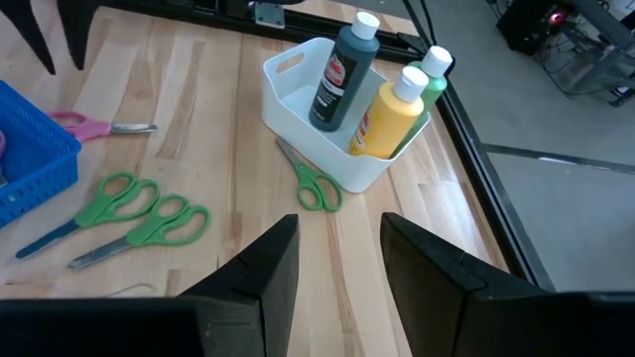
**In this wrist-cam shot, is the white bin seen at (297, 94) on the left or the right side of the fingers?**
left

**how far is the hand from the dark grey bottle seen at (338, 67) at the finger tips
Use millimetres.**
~308 mm

